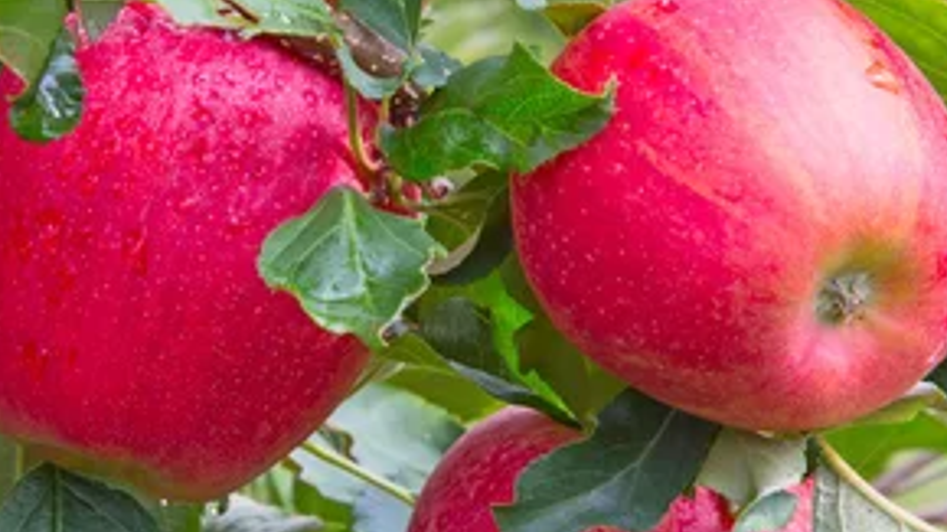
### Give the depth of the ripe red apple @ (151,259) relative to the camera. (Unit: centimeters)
53.4 cm, roughly.

